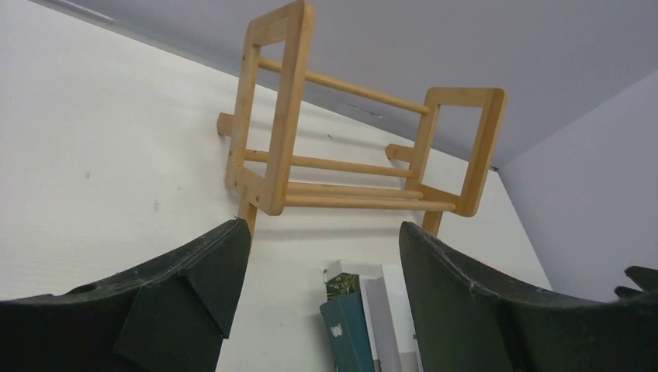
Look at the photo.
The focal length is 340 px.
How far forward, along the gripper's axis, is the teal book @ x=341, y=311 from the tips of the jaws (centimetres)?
4.0

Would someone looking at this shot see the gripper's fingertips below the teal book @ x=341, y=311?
No.

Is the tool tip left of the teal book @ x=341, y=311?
Yes.

